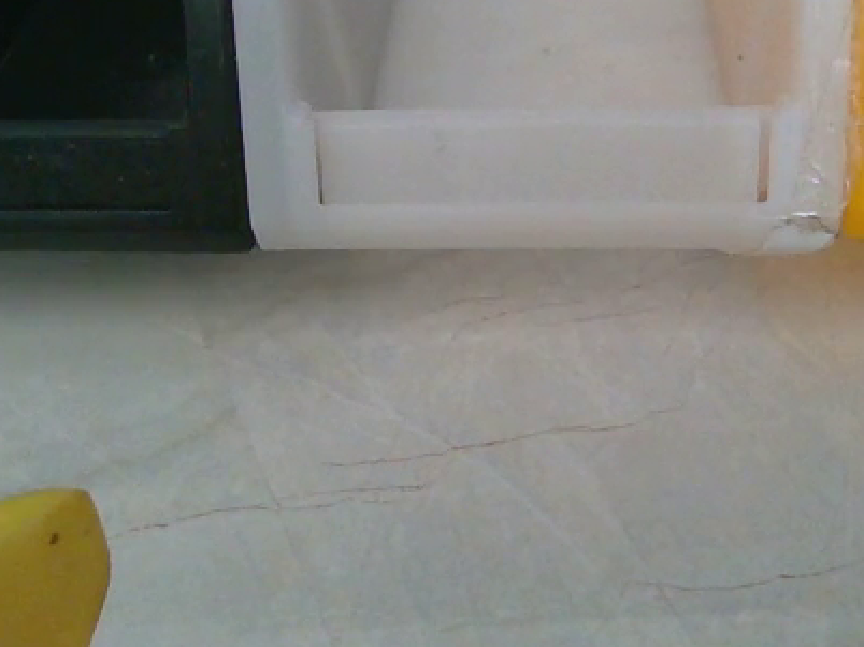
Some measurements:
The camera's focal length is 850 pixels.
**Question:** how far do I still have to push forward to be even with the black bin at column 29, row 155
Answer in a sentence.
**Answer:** The black bin at column 29, row 155 lies ahead of the gripper tips, along the gripper axis, by 97 mm.

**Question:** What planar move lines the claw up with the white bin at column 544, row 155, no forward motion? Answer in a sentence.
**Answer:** Lining the jaws up with the white bin at column 544, row 155 requires a translation of 5 mm right and 6 mm up.

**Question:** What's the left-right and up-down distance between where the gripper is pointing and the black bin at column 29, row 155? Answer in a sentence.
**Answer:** The horizontal and vertical correction to target the black bin at column 29, row 155 is 104 mm left and 4 mm up.

